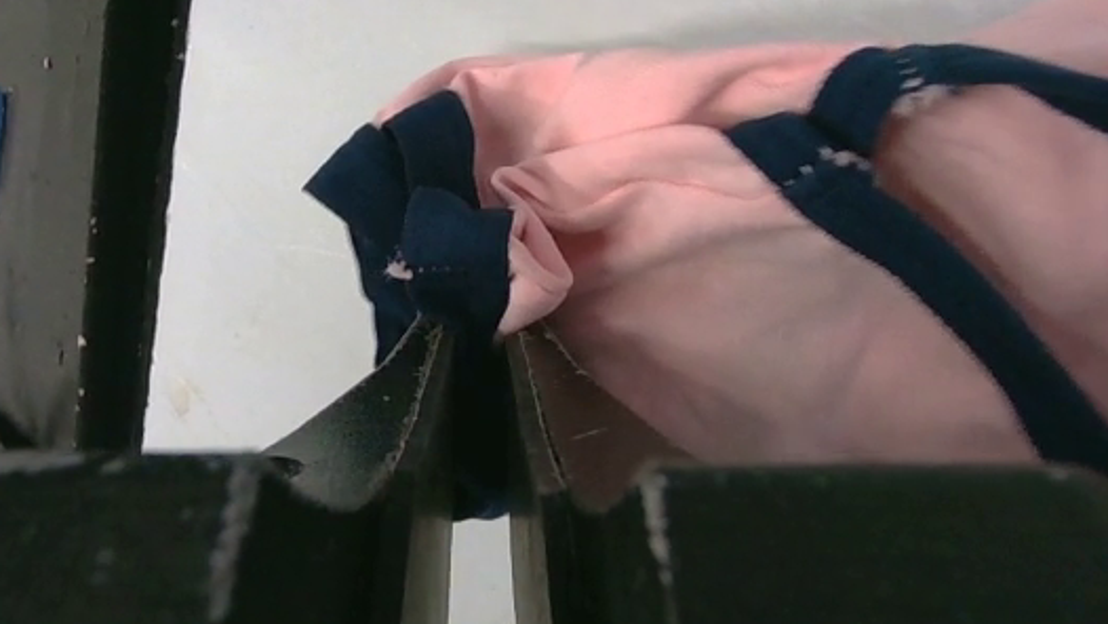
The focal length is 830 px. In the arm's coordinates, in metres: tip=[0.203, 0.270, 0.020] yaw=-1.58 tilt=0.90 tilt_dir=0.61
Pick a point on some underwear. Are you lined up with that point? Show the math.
Underwear: pixel (731, 260)
Spot straight below the gripper: (512, 288)
Error right in the picture ~ 0.048 m
Error up in the picture ~ 0.015 m
Picture right, in the arm's axes = (cos(yaw), sin(yaw)) = (cos(-1.58), sin(-1.58)) = (-0.009, -1.000)
Picture up, in the arm's axes = (-sin(yaw), cos(yaw)) = (1.000, -0.009)
Move = error right * picture right + error up * picture up = 0.048 * (-0.009, -1.000) + 0.015 * (1.000, -0.009) = (0.015, -0.048) m
Target = tip + move = (0.203, 0.270) + (0.015, -0.048) = (0.218, 0.222) m
Distance to move = sqrt(0.015**2 + (-0.048)**2) = 0.050 m
Lined up (within 0.02 m)? 0.050 >= 0.02, so no
